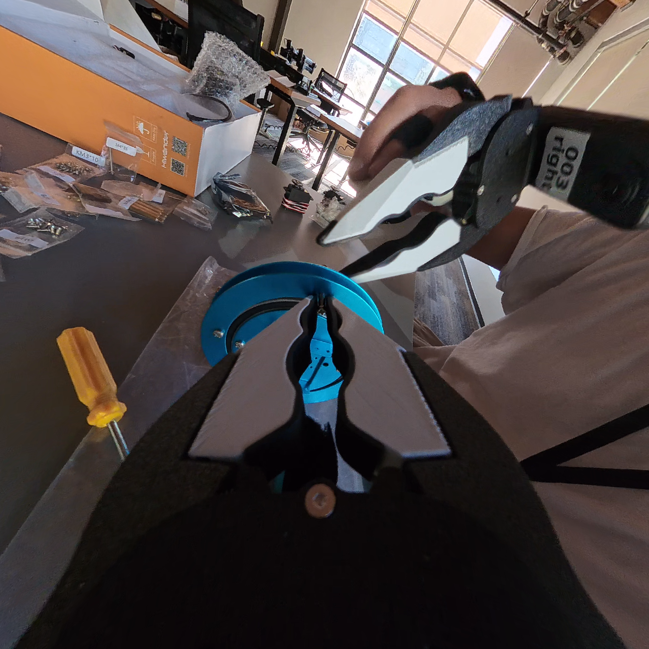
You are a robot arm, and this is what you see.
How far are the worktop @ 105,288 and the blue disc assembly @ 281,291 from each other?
The distance is about 0.167 m.
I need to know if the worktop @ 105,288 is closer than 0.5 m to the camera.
yes
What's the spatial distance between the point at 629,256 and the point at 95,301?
My estimate is 0.503 m.
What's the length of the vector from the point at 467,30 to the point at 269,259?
I get 6.583 m.
